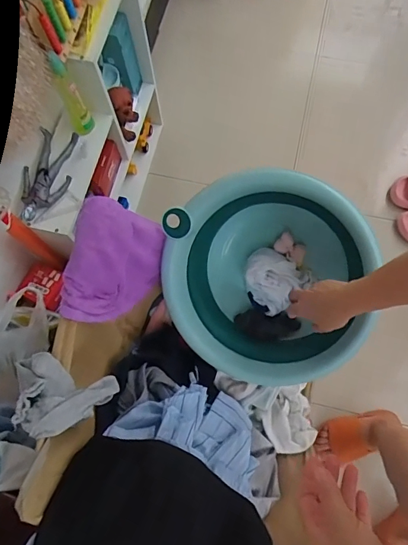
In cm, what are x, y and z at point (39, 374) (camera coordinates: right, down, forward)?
(-23.6, 14.6, 59.0)

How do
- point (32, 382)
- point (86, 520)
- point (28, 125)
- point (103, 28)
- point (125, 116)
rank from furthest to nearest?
1. point (125, 116)
2. point (103, 28)
3. point (28, 125)
4. point (32, 382)
5. point (86, 520)

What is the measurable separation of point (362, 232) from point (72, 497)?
1.800 ft

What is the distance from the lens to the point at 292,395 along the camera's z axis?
806 millimetres

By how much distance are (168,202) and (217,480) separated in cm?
92.8

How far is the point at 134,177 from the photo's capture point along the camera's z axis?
1301 mm

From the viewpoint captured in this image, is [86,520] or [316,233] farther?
[316,233]

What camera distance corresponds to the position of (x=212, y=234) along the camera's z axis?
0.750m

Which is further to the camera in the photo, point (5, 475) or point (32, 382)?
point (5, 475)

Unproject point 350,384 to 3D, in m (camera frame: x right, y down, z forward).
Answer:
(0.657, 0.503, 1.848)

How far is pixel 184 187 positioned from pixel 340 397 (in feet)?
3.879

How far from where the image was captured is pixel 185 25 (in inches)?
72.89

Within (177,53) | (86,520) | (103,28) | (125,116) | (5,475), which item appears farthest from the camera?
(177,53)

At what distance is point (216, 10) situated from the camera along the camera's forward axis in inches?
68.86

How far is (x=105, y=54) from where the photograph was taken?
1018 millimetres

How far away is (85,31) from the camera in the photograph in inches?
32.49

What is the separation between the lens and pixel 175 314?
2.503ft

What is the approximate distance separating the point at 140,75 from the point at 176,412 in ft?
2.975

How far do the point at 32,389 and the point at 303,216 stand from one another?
537mm

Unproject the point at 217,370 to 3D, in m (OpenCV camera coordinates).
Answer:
(0.025, 0.183, 0.768)

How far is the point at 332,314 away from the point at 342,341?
0.157m

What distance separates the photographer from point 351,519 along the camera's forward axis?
0.351 m

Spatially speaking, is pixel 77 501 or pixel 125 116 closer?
pixel 77 501
